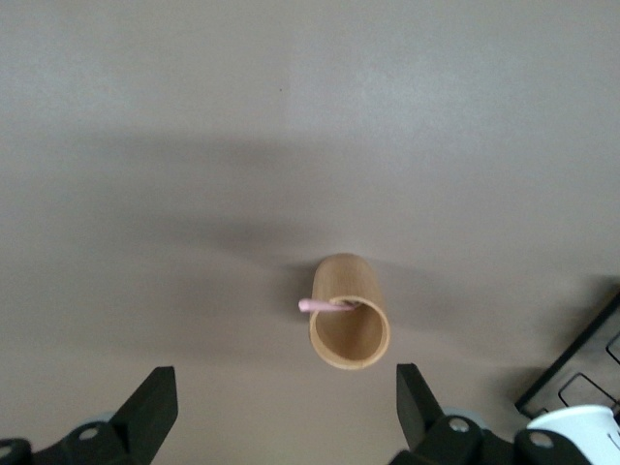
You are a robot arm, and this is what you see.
how far do I still have to push forward to be even with the brown cylindrical holder at <350, 339>
[mm]
254
To get my fingers lined up with the brown cylindrical holder at <350, 339>, which way and how far do I move sideways? [mm] Use signs: + is right.
+56
